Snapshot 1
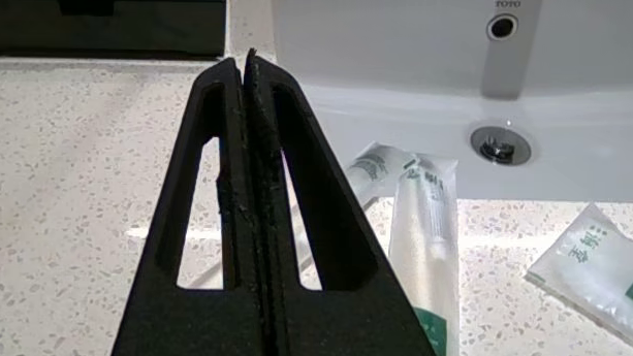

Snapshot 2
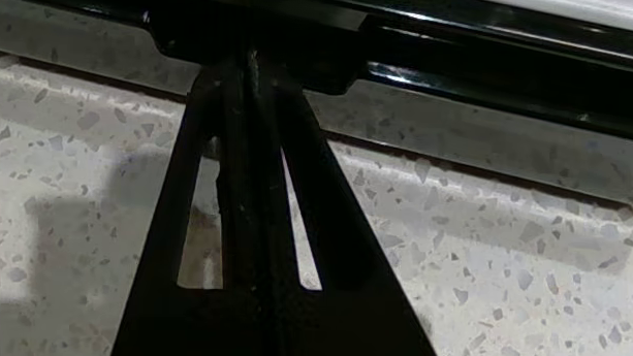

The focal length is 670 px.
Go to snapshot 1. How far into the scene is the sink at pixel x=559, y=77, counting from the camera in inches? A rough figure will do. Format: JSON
{"value_in": 30}
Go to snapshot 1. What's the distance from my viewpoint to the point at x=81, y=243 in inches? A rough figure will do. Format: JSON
{"value_in": 15}
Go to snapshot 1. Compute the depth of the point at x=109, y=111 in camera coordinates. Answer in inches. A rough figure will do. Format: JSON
{"value_in": 19}
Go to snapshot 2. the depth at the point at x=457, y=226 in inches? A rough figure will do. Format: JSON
{"value_in": 8}
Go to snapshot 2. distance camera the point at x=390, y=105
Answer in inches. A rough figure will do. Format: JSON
{"value_in": 6}
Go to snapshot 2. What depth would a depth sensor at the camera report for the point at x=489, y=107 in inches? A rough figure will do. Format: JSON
{"value_in": 6}
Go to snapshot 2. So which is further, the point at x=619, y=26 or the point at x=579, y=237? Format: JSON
{"value": "point at x=579, y=237"}
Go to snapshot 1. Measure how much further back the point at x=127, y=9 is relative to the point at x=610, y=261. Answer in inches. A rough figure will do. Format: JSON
{"value_in": 3}
